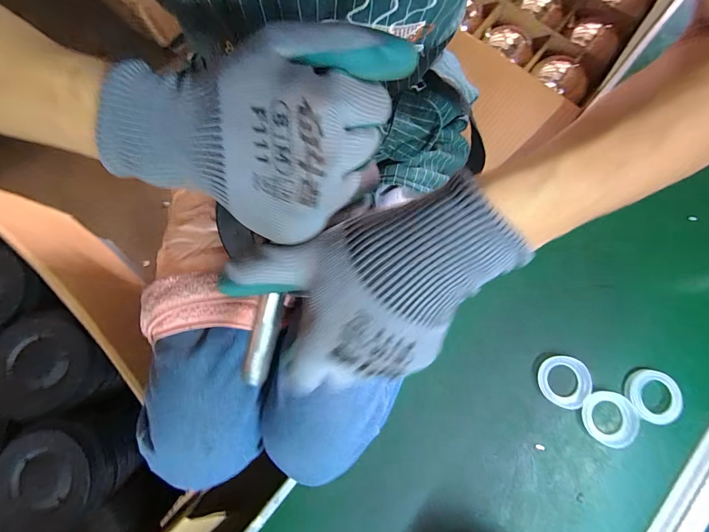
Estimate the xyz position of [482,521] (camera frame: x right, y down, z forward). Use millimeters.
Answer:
(145, 286, 384)

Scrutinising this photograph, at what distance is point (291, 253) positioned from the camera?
0.603 ft

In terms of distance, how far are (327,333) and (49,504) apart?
44.5cm

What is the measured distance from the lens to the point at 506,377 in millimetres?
409

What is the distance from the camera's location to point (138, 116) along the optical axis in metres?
0.173

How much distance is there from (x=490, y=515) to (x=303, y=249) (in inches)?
15.57

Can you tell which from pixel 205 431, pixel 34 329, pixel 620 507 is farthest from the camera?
pixel 34 329

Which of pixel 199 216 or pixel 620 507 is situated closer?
pixel 199 216

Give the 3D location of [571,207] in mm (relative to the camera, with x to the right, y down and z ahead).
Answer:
(104, -28, 158)

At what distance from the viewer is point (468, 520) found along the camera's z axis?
386mm

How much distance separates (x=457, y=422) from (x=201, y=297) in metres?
0.311

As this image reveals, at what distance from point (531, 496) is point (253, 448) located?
314 millimetres

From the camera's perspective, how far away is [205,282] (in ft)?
1.002

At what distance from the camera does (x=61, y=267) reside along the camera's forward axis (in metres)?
0.481

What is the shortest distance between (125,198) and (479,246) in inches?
73.16

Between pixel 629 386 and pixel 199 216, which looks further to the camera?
pixel 629 386

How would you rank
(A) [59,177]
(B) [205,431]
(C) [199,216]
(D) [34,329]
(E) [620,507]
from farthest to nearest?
(A) [59,177] → (D) [34,329] → (E) [620,507] → (C) [199,216] → (B) [205,431]

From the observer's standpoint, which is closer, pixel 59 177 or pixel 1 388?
pixel 1 388

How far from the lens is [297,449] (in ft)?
0.916

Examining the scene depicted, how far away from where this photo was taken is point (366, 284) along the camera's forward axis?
6.55 inches

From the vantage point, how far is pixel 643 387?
0.392 metres

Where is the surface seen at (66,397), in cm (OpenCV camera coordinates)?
(-32.9, 15.0, 41.1)

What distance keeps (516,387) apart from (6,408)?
590mm
